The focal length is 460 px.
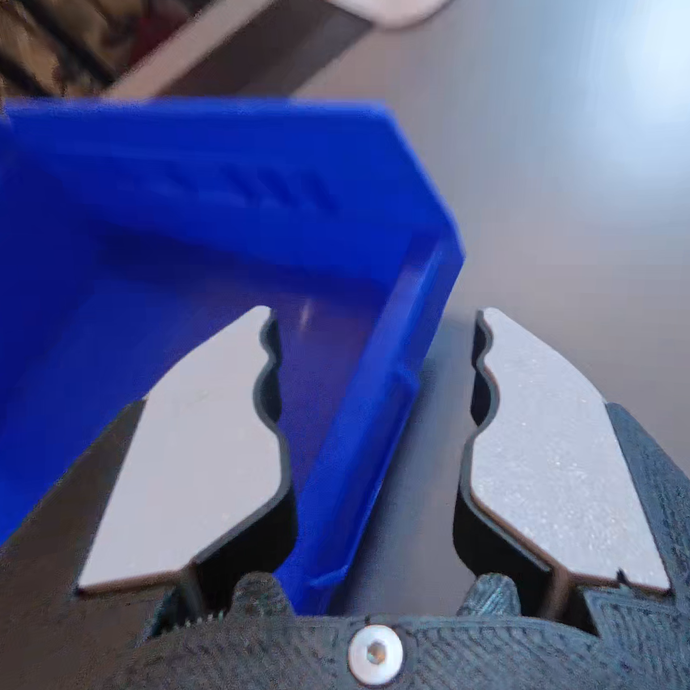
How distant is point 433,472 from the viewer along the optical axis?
0.635ft

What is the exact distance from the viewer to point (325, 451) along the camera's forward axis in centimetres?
16.3

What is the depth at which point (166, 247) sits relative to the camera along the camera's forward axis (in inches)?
12.85

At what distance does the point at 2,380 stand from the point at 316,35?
33.8 centimetres

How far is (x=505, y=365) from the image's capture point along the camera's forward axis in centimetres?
9.9

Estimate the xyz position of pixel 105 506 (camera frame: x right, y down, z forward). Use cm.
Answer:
(-3.6, 2.5, 7.3)

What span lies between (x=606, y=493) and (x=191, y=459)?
0.07 metres

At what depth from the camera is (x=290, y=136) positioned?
0.17m

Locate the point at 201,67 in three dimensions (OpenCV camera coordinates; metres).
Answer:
(-0.123, -0.243, 0.409)

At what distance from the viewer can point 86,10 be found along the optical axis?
8.537ft

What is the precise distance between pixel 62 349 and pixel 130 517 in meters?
0.30

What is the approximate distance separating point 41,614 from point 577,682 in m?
0.06

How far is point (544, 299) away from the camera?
20.1cm

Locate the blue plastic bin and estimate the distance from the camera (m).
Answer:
(11, 328), 0.320 m

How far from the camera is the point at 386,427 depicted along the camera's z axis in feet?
0.56
